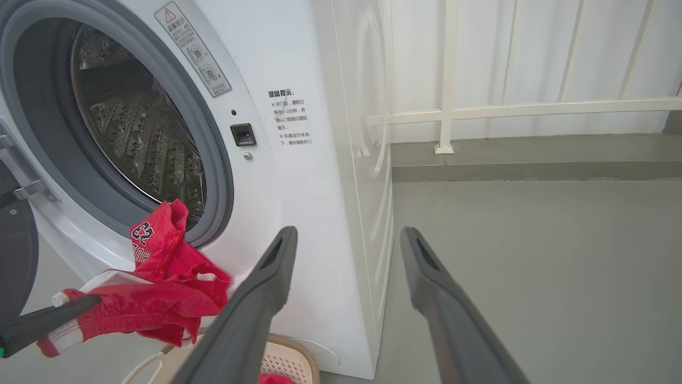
farther from camera: the white railing near x=447, y=106 or pixel x=300, y=121? Use a full sentence. Depth comparison of the white railing near x=447, y=106 and pixel x=300, y=121: the farther is the white railing near x=447, y=106.
Tell me the distance from the camera to pixel x=291, y=145. Use a full sentence. The distance between the lens and pixel x=291, y=145 is 8.8 inches.
Where along the depth axis is pixel x=482, y=281, counting from the camera? Use a full sentence. The camera sees pixel x=482, y=281 at a depth of 22.9 inches.
Pixel x=397, y=206 is how far from the camera? Use a full sentence. In this image, the depth of pixel x=397, y=206 is roughly 34.5 inches.
Pixel x=406, y=136 from the white railing near x=447, y=106, distance? Use a full sentence. As the crow flies, pixel x=406, y=136 to the white railing near x=447, y=106 is 7.5 inches.
Next: pixel x=406, y=136 or pixel x=149, y=259, which is closer to the camera? Use a full sentence. Of pixel x=406, y=136 and pixel x=149, y=259, the lower depth value goes to pixel x=149, y=259.
How far off is pixel x=409, y=201 from whoever took this picture? Use a full sentence. In this image, the depth of pixel x=409, y=201 is roughly 35.4 inches.
